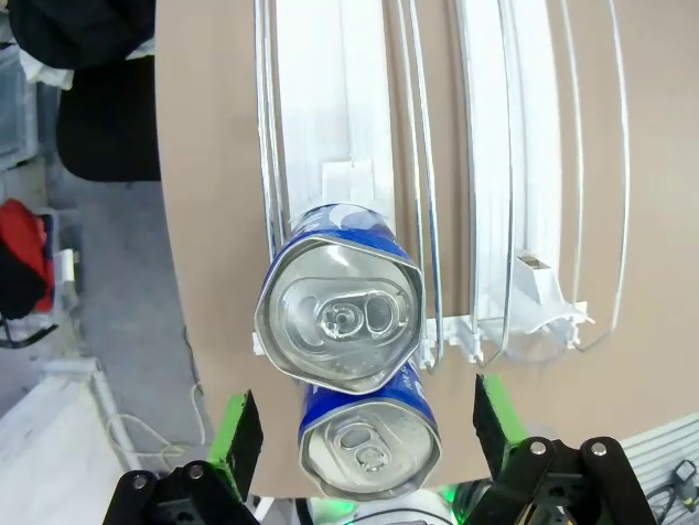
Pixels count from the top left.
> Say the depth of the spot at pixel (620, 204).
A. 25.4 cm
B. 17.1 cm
A
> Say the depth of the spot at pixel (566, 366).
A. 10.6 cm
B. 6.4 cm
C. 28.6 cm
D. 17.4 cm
C
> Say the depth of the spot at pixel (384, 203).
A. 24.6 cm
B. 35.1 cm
A
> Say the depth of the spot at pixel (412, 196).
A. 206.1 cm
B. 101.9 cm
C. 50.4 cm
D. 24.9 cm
D
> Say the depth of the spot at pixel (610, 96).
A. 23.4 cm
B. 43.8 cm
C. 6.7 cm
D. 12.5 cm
A
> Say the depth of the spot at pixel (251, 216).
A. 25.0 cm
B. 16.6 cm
A
